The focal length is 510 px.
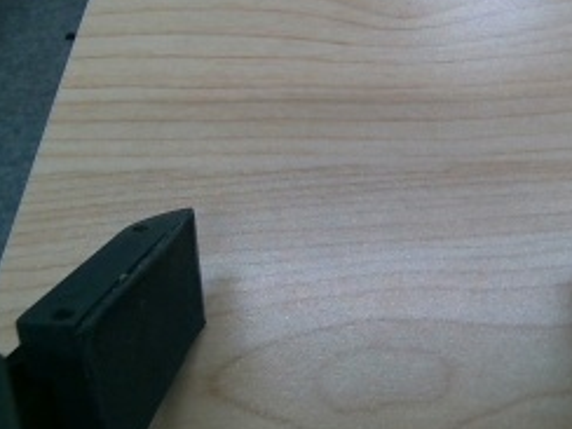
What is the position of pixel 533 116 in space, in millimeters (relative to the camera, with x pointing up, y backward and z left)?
(24, -117, -61)

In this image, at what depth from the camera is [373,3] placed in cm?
14.1

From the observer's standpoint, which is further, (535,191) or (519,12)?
(519,12)

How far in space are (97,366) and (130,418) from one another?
1.1 centimetres

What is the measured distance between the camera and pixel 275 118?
0.127 m

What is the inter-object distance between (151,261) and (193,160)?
51 mm

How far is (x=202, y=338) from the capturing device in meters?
0.104

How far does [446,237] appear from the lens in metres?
0.106

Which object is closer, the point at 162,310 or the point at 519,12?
the point at 162,310

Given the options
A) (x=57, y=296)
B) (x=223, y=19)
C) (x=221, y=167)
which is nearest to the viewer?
(x=57, y=296)

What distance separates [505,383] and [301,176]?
0.202 ft

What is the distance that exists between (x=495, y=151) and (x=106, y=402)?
9.4 cm

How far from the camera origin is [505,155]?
0.113 m

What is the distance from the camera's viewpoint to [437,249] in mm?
105

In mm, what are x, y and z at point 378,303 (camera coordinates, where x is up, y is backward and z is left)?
(-18, -102, -19)

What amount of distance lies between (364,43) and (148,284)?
91mm

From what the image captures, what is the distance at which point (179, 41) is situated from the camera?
143 millimetres

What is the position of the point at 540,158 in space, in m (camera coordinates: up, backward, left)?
(0.013, -0.112, -0.060)

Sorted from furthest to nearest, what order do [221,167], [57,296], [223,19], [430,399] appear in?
1. [223,19]
2. [221,167]
3. [430,399]
4. [57,296]

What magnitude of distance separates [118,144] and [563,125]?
0.355ft

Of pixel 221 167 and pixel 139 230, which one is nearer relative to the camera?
pixel 139 230

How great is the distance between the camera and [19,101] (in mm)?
1124

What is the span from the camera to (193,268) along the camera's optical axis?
0.292ft
